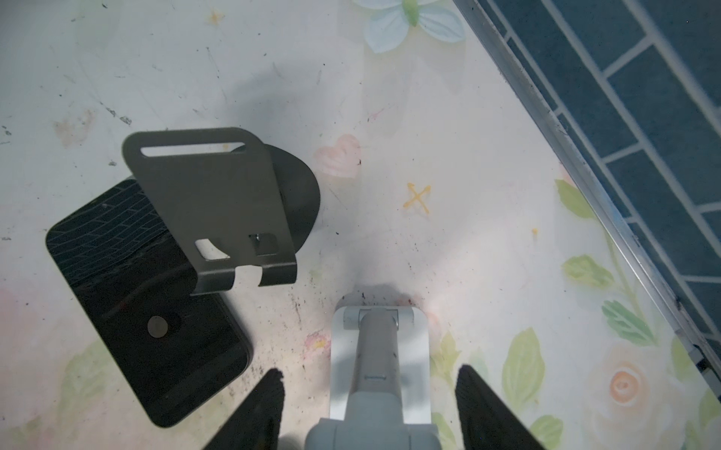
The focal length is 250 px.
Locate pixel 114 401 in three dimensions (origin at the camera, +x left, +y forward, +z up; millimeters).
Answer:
(167, 167, -102)

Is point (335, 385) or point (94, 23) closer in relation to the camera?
point (335, 385)

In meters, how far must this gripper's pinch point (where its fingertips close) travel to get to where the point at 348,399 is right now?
0.01

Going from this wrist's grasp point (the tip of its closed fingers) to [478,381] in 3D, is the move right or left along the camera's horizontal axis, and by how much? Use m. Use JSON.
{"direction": "right", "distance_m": 0.037}

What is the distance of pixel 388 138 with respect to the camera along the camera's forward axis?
20.3cm

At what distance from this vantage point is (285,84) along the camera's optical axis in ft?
0.67

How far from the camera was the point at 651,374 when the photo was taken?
7.71 inches

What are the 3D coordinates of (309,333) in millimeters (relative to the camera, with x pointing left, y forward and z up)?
(41, 180, -65)

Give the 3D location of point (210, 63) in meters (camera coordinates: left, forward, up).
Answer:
(0.123, 0.201, 0.127)

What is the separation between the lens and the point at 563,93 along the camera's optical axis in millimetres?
252

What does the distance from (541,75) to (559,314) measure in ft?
0.73

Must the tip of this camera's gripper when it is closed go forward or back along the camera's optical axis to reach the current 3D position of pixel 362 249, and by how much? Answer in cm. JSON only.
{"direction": "forward", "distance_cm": 9.6}

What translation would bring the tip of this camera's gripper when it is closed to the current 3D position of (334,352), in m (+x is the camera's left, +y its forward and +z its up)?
(0.021, 0.079, -0.025)

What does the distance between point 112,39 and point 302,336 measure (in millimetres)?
259

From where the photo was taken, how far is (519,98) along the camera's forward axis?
0.22m

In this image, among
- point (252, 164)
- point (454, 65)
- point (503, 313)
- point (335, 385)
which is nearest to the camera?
point (252, 164)

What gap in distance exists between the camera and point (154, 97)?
0.637 ft

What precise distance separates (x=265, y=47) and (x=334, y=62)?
0.187 ft

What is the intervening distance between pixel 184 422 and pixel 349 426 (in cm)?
15.2

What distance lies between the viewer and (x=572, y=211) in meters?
0.21

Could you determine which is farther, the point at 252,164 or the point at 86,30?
the point at 86,30

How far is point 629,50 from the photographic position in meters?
0.19

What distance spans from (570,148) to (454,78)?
0.15m

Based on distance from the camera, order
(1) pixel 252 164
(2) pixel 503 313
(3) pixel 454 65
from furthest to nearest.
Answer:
(3) pixel 454 65 > (2) pixel 503 313 > (1) pixel 252 164

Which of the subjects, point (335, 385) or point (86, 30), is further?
point (86, 30)

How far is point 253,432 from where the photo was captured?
73 millimetres

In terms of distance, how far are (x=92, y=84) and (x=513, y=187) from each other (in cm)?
33.4
